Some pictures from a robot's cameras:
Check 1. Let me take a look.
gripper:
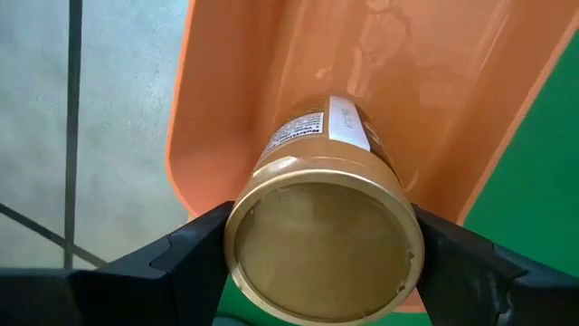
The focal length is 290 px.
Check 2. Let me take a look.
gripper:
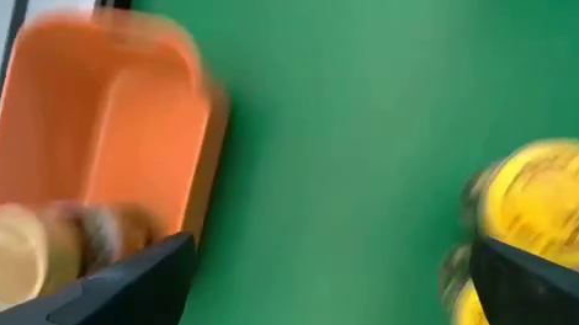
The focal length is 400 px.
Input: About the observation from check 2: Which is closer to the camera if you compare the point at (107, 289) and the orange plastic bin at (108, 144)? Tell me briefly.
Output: Closer: the point at (107, 289)
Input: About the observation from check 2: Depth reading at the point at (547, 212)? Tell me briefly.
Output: The camera is 6 in from the point at (547, 212).
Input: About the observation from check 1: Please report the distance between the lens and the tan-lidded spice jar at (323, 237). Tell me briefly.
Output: It's about 3 in away.
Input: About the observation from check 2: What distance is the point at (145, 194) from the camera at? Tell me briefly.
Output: It's roughly 13 in from the lens.
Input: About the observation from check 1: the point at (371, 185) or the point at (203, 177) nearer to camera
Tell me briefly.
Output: It looks like the point at (371, 185) is nearer.
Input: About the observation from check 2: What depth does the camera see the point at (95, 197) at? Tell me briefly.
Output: I'd say 13 in.
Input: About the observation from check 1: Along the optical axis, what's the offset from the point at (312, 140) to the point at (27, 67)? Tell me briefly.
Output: I'd say 49 in.
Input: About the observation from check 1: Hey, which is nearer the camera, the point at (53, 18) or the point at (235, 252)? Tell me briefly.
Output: The point at (235, 252) is the nearer one.
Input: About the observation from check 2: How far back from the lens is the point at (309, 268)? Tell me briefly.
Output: Maybe 11 in.
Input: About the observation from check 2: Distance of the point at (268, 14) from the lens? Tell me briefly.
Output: Close to 12 in.
